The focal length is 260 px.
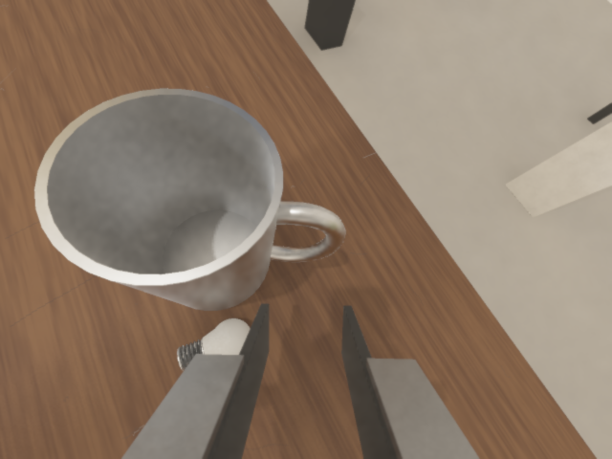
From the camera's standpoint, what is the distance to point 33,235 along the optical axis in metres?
0.169

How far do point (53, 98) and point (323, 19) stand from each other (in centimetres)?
168.8

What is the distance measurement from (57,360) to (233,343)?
103 millimetres

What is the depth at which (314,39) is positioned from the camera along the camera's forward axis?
63.08 inches

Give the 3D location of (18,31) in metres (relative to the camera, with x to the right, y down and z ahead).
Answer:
(-0.253, -0.174, 0.225)

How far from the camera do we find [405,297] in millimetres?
198

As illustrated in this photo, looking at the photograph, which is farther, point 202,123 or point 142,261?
point 142,261

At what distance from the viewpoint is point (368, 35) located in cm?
173.3

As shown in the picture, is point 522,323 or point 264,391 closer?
point 264,391

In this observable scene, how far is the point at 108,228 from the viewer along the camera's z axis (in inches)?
4.32

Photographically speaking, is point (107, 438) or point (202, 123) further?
point (107, 438)

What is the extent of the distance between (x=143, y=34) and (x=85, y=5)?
0.064m

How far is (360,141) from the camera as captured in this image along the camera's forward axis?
0.248m

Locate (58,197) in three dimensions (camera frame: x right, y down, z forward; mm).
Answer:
(-79, -10, 82)

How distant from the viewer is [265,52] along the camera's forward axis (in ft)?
0.884

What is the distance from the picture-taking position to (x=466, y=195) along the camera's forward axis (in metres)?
1.372

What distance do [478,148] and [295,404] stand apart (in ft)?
5.923
